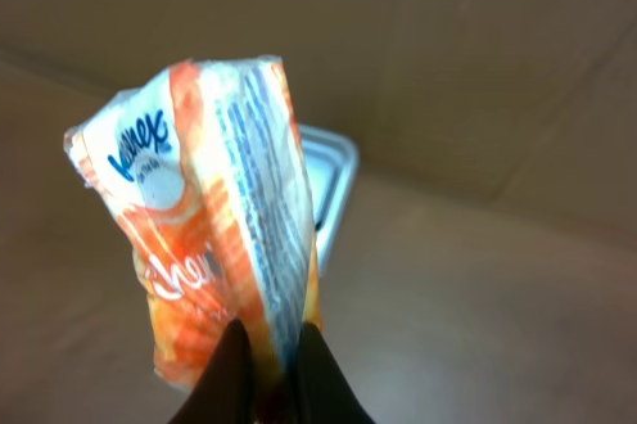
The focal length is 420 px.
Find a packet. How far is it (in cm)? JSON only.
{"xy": [184, 153], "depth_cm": 7.9}
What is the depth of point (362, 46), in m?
0.327
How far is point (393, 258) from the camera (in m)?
0.419
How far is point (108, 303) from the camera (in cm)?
39.2
